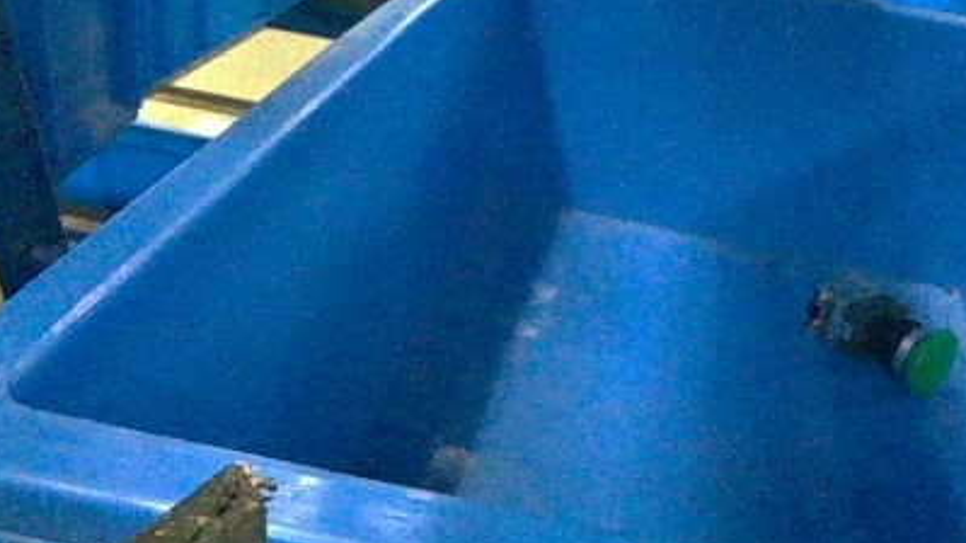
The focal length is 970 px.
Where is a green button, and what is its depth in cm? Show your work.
Pixel: (894, 340)
Edge pixels: (813, 293), (947, 368)
Span in the image = sqrt((947 - 813)^2 + (368 - 293)^2) = 154 px
Physical span ≈ 8.0 cm
Depth = focal length * physical span / span in the image = 970 * 8.0 / 154 = 50.4 cm
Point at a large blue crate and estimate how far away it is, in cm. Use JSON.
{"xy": [516, 541], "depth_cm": 15.5}
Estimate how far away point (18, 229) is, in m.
0.320
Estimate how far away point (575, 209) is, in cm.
63.6
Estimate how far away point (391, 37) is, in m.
0.359
